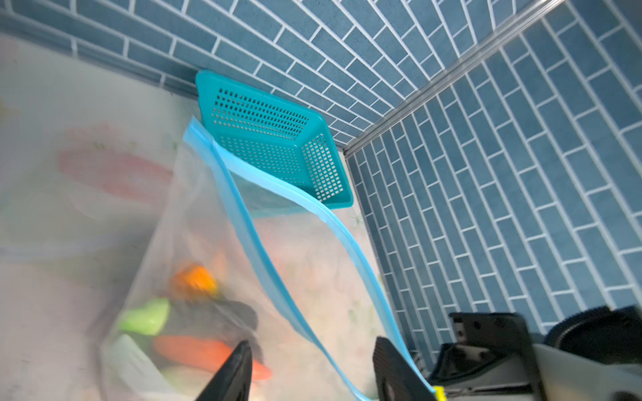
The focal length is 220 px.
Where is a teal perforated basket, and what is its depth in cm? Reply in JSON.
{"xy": [273, 132], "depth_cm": 59.4}
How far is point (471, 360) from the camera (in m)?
0.20
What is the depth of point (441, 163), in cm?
69.5
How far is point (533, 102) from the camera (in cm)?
55.3
